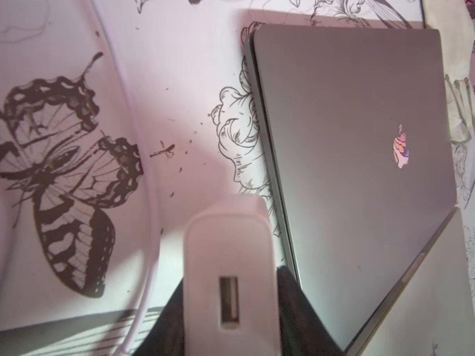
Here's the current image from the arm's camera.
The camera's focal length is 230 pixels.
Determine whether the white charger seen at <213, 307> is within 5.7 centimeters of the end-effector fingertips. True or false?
True
